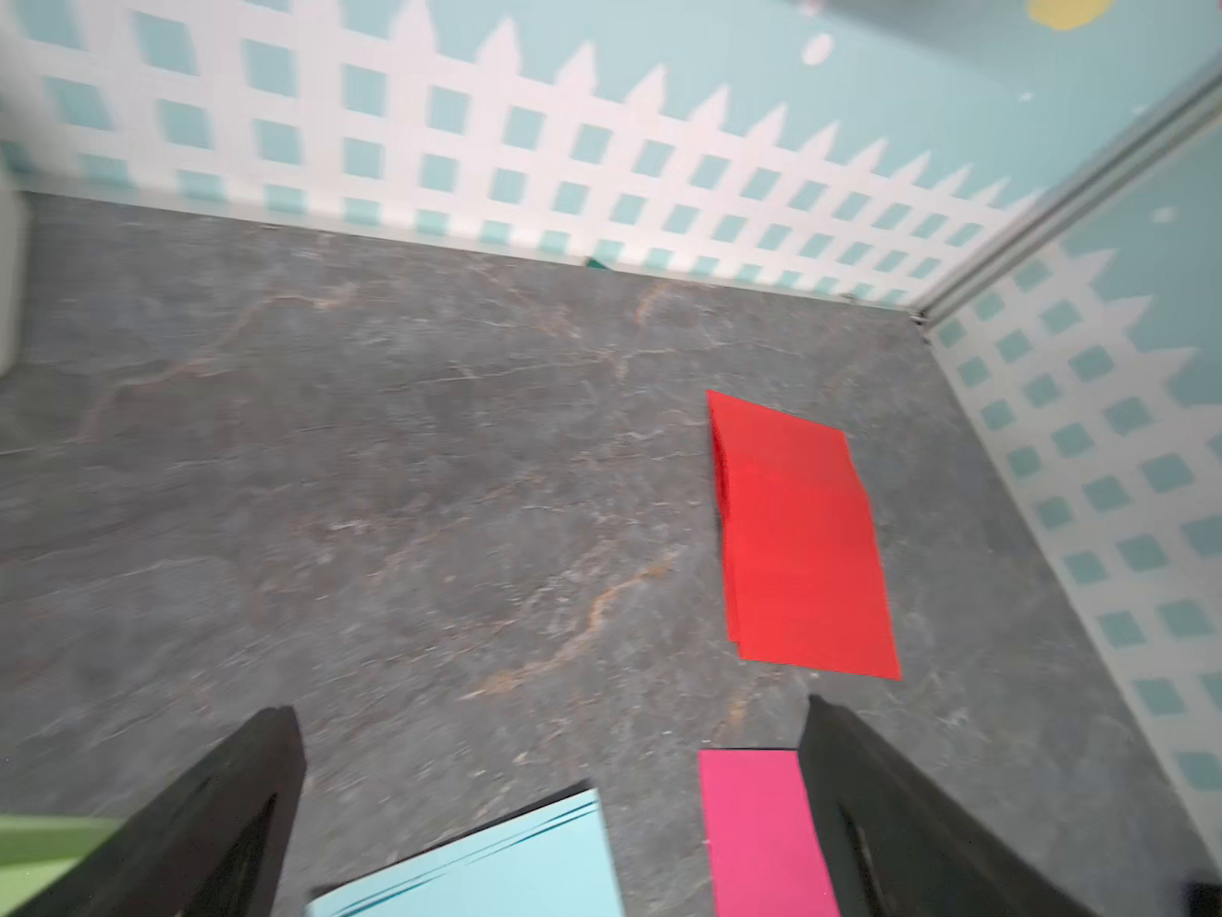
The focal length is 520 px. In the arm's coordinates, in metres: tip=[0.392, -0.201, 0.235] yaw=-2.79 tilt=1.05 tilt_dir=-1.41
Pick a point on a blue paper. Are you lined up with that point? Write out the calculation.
Blue paper: pixel (484, 875)
Where the gripper would land if lowered vertically: (414, 776)
Error right in the image ≈ 0.040 m
Error up in the image ≈ -0.040 m
Image right, in the arm's axes = (cos(yaw), sin(yaw)) = (cos(-2.79), sin(-2.79)) = (-0.939, -0.344)
Image up, in the arm's axes = (-sin(yaw), cos(yaw)) = (0.344, -0.939)
Move = error right × image right + error up × image up = 0.040 × (-0.939, -0.344) + (-0.040) × (0.344, -0.939) = (-0.051, 0.024) m
Target = tip + move = (0.392, -0.201) + (-0.051, 0.024) = (0.341, -0.177) m
Distance to move = √((-0.051)² + 0.024²) = 0.056 m
Lined up (within 0.02 m)? 0.056 ≥ 0.02, so no
